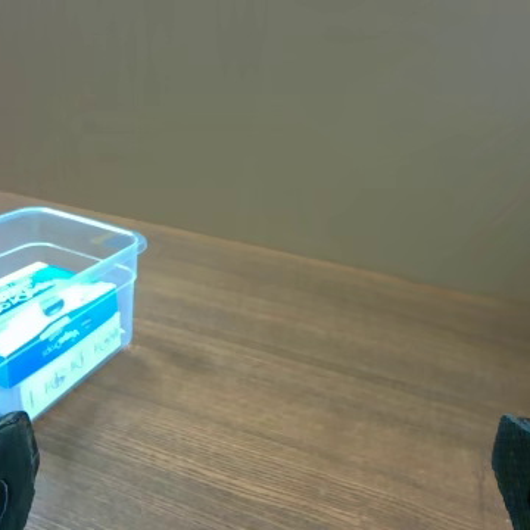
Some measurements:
1. how far forward along the gripper's axis is the box at pixel (55, 317) relative to the finger tips
About 0.211 m
2. For alignment with the box at pixel (55, 317), what lateral step should the arm take?
0.156 m to the left
